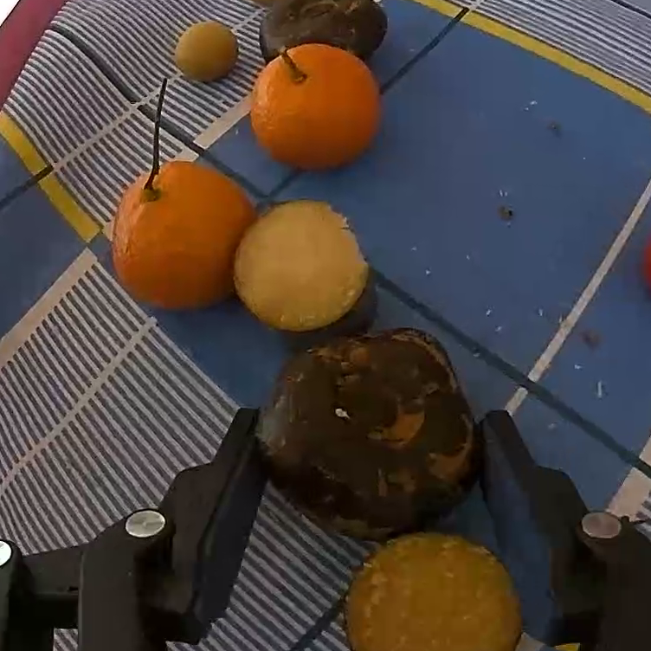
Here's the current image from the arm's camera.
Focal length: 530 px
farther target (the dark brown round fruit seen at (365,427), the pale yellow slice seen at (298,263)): pale yellow slice
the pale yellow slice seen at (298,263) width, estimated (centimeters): 3
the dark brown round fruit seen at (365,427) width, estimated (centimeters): 4
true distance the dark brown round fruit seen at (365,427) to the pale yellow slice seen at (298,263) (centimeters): 4
